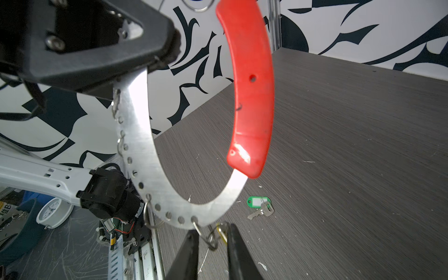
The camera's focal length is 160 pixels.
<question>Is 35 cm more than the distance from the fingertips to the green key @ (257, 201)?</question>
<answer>yep</answer>
